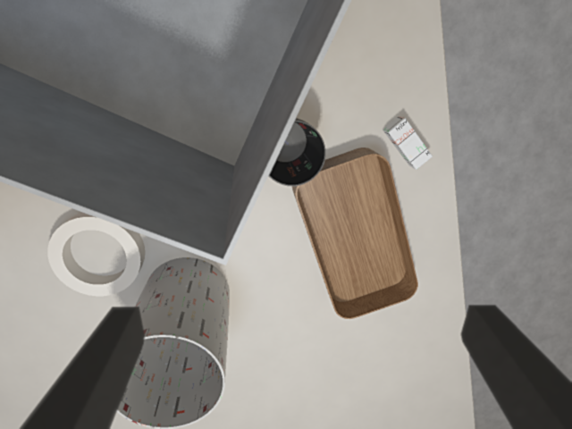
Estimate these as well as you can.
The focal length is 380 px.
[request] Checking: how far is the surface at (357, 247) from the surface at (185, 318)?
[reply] Roughly 0.253 m.
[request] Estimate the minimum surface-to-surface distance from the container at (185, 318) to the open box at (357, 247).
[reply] Roughly 0.126 m.
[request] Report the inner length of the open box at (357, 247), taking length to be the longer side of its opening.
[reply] Roughly 0.210 m.
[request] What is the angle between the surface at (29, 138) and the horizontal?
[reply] Roughly 90 deg.
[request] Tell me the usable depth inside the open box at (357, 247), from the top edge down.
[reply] Roughly 0.040 m.
